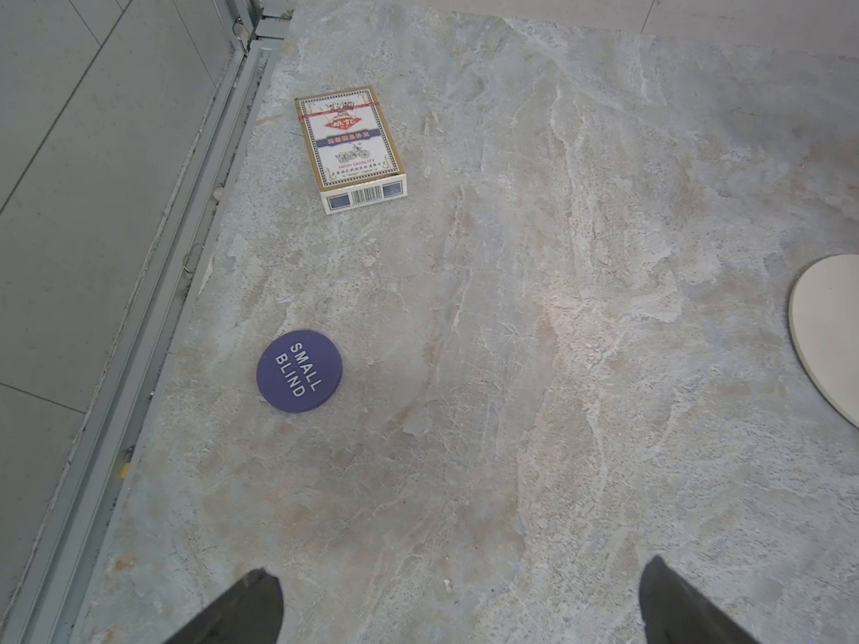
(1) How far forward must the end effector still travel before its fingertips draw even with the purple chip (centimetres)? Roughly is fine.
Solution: 13 centimetres
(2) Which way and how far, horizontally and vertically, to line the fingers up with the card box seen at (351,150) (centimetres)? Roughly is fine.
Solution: left by 8 centimetres, up by 9 centimetres
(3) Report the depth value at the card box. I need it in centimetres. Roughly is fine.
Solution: 27 centimetres
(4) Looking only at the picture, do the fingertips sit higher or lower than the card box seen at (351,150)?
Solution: lower
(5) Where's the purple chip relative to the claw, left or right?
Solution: left
